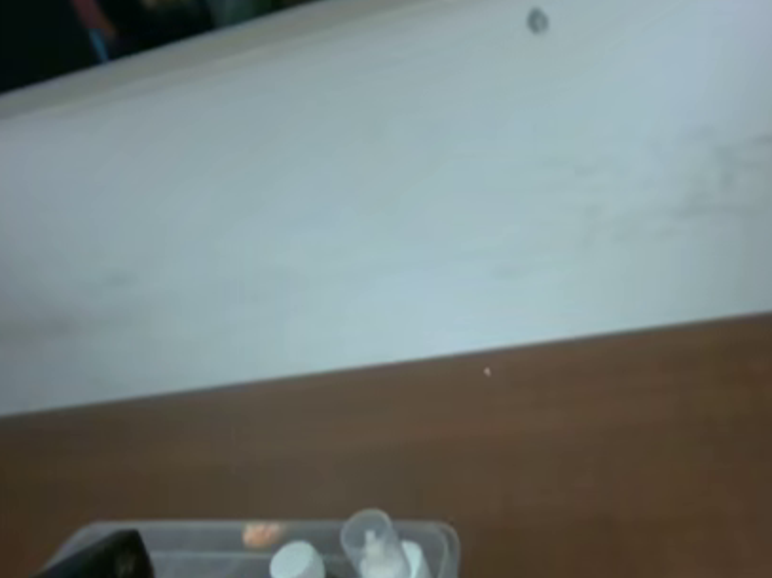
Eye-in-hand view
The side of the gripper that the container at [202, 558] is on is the left.
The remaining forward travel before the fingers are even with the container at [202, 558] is 28 centimetres.
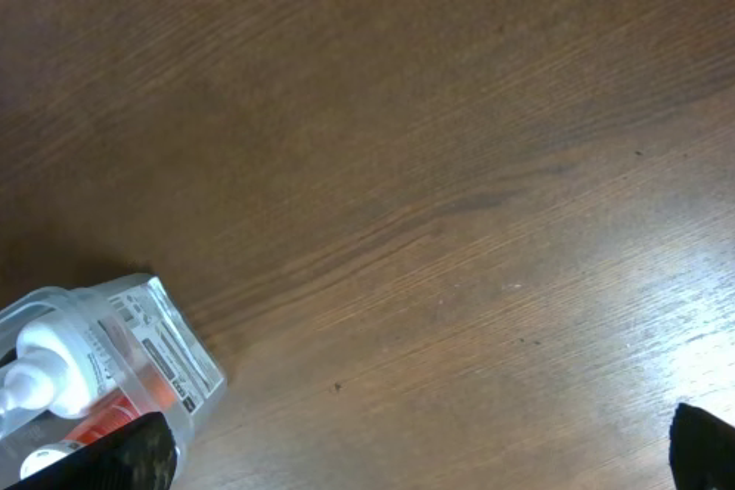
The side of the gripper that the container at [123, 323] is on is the left.
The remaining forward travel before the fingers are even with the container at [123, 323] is 18 centimetres.
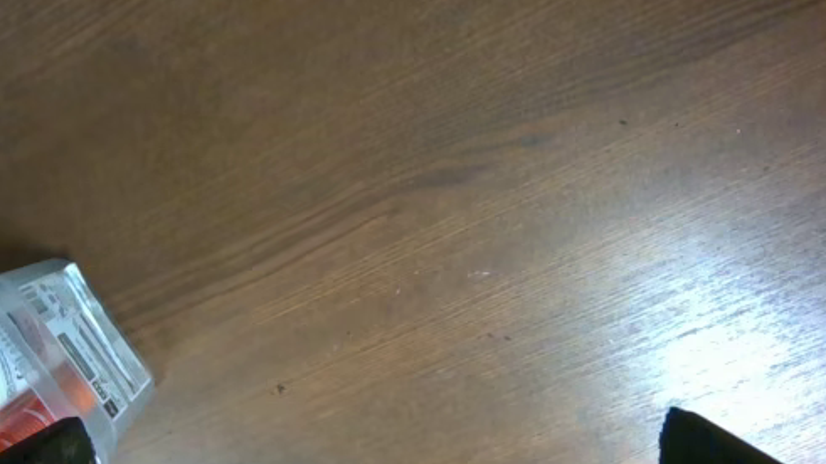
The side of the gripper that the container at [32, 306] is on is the left.
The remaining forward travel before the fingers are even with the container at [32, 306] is 18 centimetres.
